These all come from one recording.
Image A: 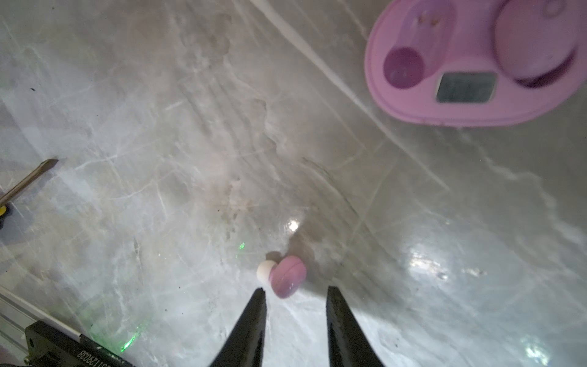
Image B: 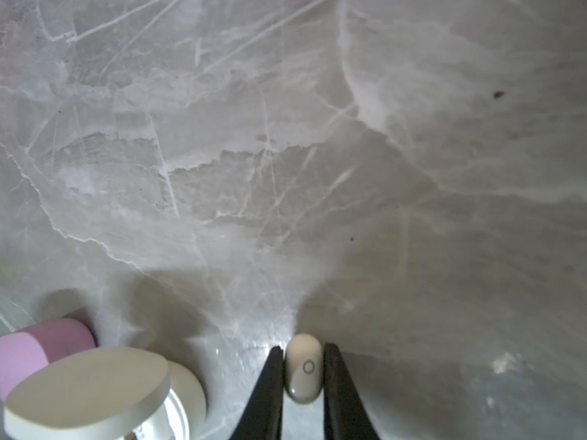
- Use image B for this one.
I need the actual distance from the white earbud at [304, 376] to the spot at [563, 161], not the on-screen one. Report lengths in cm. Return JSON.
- {"answer_cm": 10.1}
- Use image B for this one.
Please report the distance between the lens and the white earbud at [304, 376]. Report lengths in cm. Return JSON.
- {"answer_cm": 8.3}
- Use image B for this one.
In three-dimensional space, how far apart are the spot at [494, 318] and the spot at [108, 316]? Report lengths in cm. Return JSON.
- {"answer_cm": 18.6}
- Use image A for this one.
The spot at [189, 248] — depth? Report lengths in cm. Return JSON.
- {"answer_cm": 13.6}
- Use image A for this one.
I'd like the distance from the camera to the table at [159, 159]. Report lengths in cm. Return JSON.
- {"answer_cm": 12.8}
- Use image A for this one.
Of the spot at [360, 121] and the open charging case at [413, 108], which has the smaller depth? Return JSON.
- {"answer": "open charging case at [413, 108]"}
